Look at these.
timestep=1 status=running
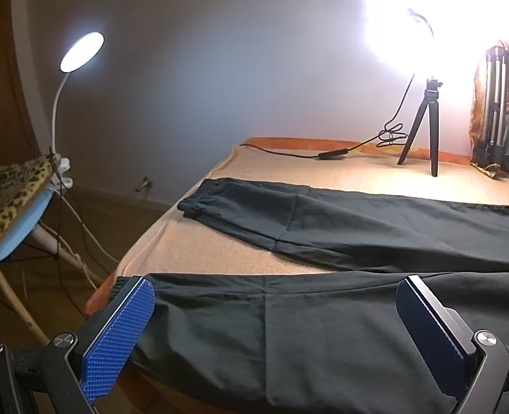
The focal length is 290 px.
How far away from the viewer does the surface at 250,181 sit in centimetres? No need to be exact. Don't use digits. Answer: fifty centimetres
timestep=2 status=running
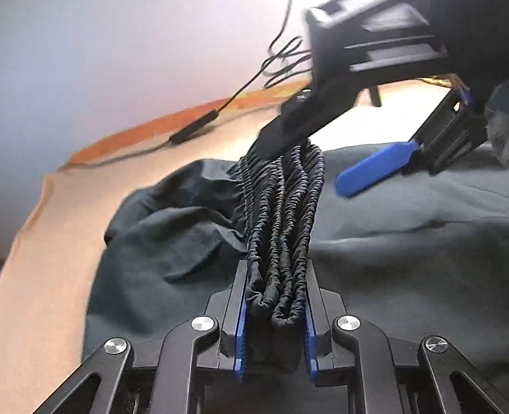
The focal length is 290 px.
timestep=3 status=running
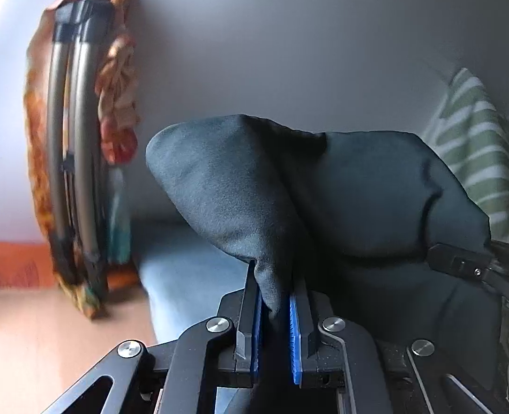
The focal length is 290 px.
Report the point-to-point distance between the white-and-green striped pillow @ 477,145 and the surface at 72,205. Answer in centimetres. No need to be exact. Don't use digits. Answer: fifty-nine centimetres
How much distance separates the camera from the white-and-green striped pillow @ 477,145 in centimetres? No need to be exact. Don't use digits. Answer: thirty-eight centimetres
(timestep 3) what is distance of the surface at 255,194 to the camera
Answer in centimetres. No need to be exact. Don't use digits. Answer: twelve centimetres
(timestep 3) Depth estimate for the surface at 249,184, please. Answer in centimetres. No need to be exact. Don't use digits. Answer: twelve centimetres
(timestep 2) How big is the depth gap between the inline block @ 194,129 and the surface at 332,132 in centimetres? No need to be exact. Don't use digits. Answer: five centimetres
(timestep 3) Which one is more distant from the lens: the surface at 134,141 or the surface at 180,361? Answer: the surface at 134,141
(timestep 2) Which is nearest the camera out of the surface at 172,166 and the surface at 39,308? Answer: the surface at 39,308
